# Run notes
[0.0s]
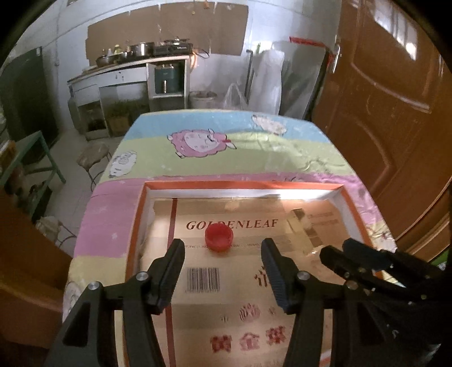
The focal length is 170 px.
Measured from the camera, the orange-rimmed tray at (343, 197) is 23.2 cm away.
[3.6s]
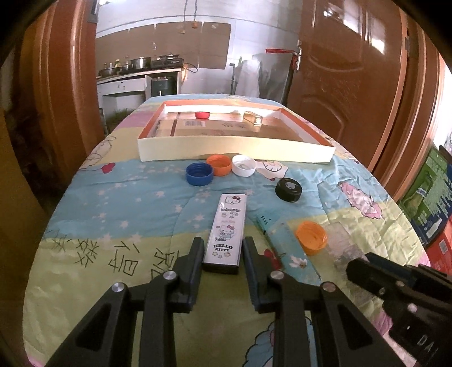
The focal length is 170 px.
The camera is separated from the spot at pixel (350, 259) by 10.8 cm.
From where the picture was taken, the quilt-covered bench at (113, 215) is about 13.9 cm away.
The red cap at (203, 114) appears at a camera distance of 32.0 cm.
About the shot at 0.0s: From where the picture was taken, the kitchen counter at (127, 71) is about 96.0 cm away.
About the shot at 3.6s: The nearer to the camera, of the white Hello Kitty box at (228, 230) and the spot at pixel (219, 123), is the white Hello Kitty box at (228, 230).
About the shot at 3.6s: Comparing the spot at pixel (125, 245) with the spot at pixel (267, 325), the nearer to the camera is the spot at pixel (267, 325).
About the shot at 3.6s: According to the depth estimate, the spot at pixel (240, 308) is 9.8 cm from the camera.
